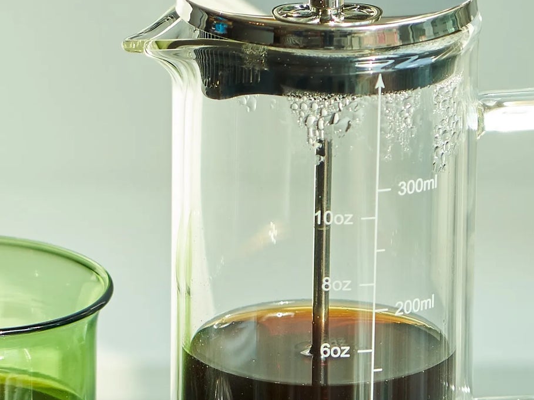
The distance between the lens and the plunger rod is 509 mm.
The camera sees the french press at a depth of 511 mm.
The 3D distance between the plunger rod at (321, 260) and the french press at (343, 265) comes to 6 mm.
